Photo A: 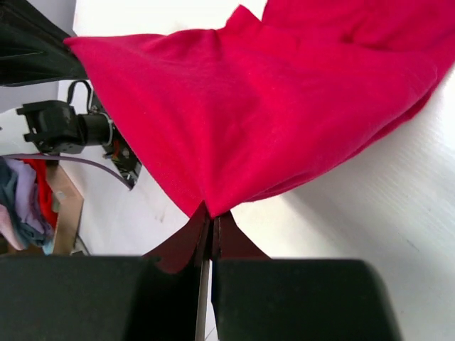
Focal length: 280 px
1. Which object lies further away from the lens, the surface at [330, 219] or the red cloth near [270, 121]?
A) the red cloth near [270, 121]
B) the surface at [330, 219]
B
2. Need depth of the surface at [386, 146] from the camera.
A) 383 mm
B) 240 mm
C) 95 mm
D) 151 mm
B
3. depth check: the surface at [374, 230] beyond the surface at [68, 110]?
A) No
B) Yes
A
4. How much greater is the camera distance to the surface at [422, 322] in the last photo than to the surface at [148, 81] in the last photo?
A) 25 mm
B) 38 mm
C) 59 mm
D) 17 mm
C
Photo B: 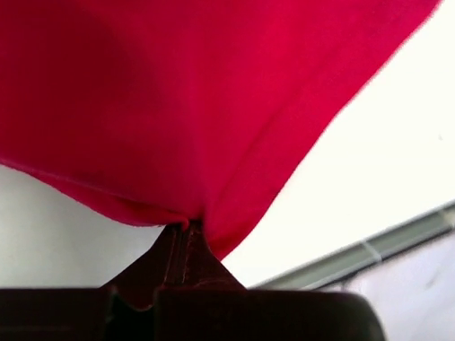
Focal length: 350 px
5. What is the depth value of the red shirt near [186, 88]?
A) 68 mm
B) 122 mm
B
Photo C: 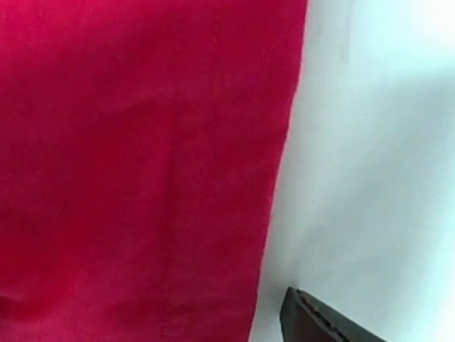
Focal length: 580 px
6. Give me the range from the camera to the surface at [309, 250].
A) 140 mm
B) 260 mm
A
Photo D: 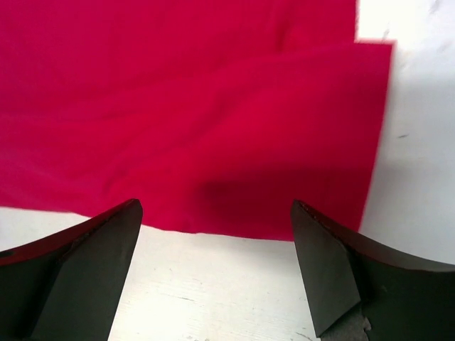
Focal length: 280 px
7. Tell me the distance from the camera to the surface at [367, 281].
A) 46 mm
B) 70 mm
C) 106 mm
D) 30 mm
B
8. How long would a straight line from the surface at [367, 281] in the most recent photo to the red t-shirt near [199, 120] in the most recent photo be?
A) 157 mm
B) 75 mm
A
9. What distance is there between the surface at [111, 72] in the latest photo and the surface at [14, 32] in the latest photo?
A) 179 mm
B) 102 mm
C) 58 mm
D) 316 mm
B
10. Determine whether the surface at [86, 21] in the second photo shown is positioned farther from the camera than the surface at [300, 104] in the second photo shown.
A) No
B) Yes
A
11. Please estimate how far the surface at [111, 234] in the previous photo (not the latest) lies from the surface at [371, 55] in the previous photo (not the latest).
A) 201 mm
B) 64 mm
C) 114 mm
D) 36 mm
B
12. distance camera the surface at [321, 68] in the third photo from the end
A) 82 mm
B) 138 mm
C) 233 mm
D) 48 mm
B
